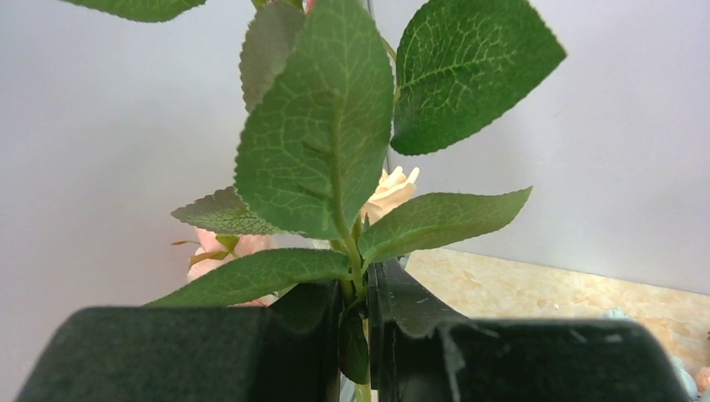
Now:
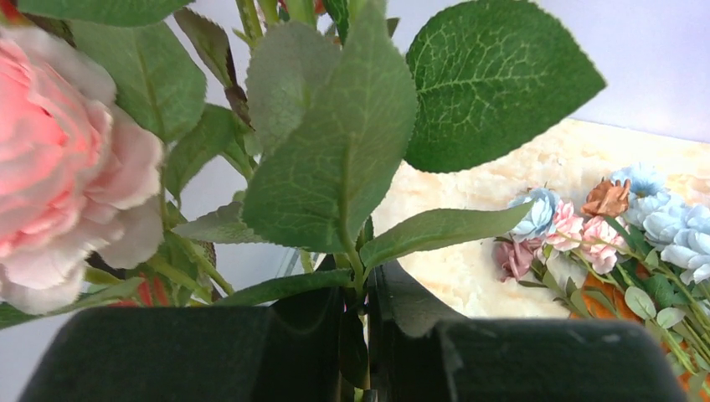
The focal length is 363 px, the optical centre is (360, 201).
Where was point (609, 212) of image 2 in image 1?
hidden
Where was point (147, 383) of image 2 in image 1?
on the gripper
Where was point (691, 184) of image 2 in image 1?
[672, 327]
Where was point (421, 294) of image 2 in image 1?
on the gripper
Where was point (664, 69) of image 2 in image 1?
[620, 235]
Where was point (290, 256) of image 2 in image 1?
hidden
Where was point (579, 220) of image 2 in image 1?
hidden
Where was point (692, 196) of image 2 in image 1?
[674, 338]
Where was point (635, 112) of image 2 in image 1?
[612, 265]
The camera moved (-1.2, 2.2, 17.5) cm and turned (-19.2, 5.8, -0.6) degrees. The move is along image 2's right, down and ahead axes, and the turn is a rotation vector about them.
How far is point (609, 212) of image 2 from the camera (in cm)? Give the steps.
Match in image 1: hidden, so can't triangulate
Estimated depth ≈ 40.2 cm
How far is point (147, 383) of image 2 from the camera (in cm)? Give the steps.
Match in image 1: it moves with the camera, so can't triangulate
Estimated depth ≈ 3.0 cm
